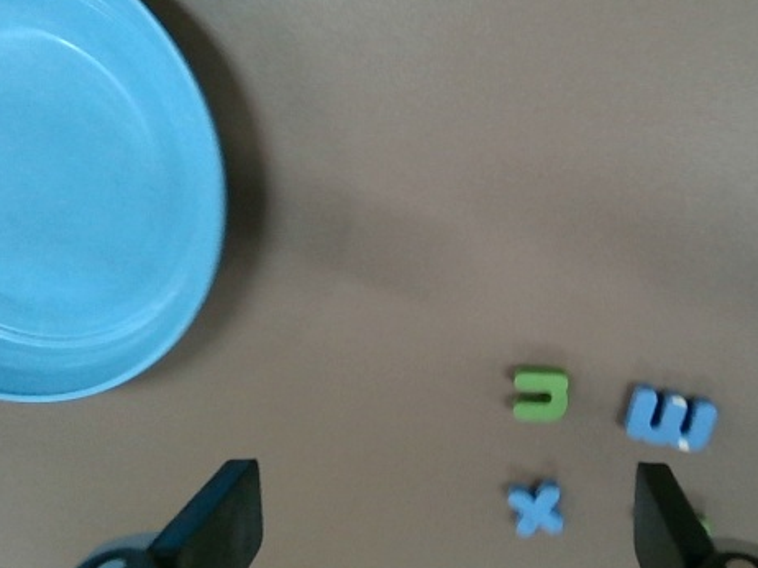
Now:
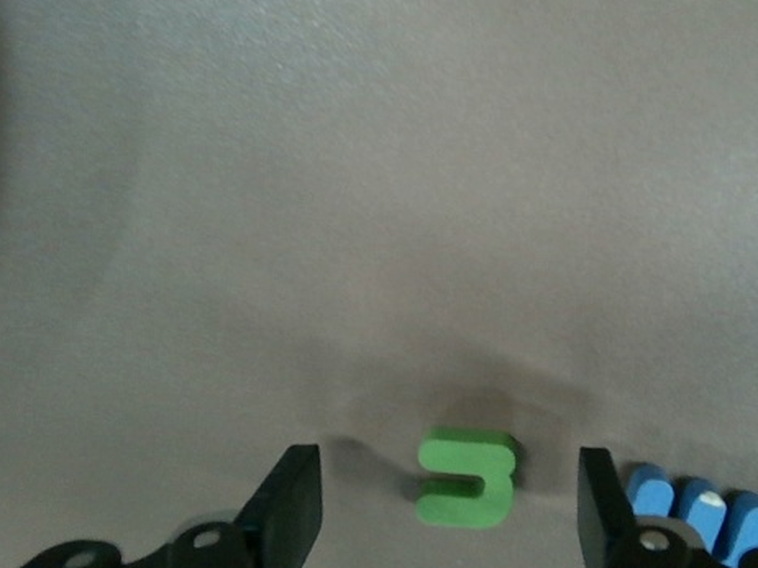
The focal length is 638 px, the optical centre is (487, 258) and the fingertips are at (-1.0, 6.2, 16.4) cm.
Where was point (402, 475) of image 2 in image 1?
[504, 391]
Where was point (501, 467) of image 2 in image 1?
[560, 386]
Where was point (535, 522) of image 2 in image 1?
[581, 417]
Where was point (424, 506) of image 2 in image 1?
[516, 410]
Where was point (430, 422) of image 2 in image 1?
[519, 363]
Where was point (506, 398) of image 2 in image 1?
[561, 349]
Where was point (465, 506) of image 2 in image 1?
[540, 409]
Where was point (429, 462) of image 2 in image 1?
[520, 385]
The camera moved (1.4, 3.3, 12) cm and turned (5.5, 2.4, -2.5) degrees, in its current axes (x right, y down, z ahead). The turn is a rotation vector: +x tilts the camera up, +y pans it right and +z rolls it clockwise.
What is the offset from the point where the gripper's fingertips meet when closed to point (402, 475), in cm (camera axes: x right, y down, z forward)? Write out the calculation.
Same point in image 1: (504, 391)
Lens distortion: small
With the camera's turn undone = (504, 391) rotated by (-5.5, -2.4, 2.5) degrees = (470, 456)
Disparity in x = 470 − 402 = 68 px
Pixels from centre = 470 − 487 = -17 px
Depth = (focal length × move right − pixels from centre × move ahead) / disparity = (638 × 1.4 − (-17) × 12) / 68 = (893.2 − (-204)) / 68 = 1097.2 / 68 = 16.1 cm
Right of the camera = (x − centre x) × depth / focal length = (402 − 487) × 16.1 / 638 = -2.1 cm
Down from the camera = (y − centre y) × depth / focal length = (475 − 258) × 16.1 / 638 = 5.5 cm
Offset = (right, down, depth) − fingertips = (-2.1, 5.5, 16.1) − (-1.0, 6.2, 16.4) = (-1.1, -0.7, -0.3) cm
Would the fingertips close on that exact spot? yes
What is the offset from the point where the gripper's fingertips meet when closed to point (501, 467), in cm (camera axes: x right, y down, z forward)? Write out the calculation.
Same point in image 1: (560, 386)
Lens distortion: small
With the camera's turn undone = (560, 386) rotated by (-5.5, -2.4, 2.5) degrees = (527, 453)
Disparity in x = 527 − 501 = 26 px
Pixels from centre = 527 − 487 = 40 px
Depth = (focal length × move right − pixels from centre × move ahead) / disparity = (638 × 1.4 − 40 × 12) / 26 = (893.2 − 480) / 26 = 413.2 / 26 = 15.9 cm
Right of the camera = (x − centre x) × depth / focal length = (501 − 487) × 15.9 / 638 = 0.3 cm
Down from the camera = (y − centre y) × depth / focal length = (467 − 258) × 15.9 / 638 = 5.2 cm
Offset = (right, down, depth) − fingertips = (0.3, 5.2, 15.9) − (-1.0, 6.2, 16.4) = (1.3, -1.0, -0.5) cm
Would the fingertips close on that exact spot? maybe
